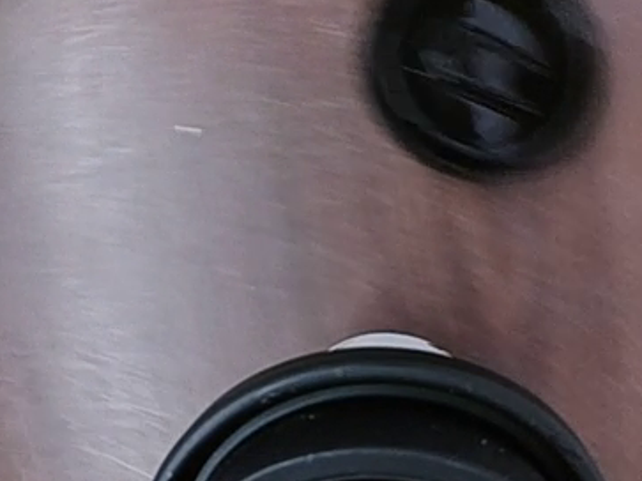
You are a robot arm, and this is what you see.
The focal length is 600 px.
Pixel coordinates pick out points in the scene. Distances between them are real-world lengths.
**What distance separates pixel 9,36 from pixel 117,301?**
Around 13.3cm.

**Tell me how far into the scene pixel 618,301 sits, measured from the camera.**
Around 23.2cm.

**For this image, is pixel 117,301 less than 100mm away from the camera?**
Nope.

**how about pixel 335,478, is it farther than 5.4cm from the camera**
Yep.

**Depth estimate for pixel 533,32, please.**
Around 21.5cm.

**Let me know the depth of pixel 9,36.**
Around 24.1cm.

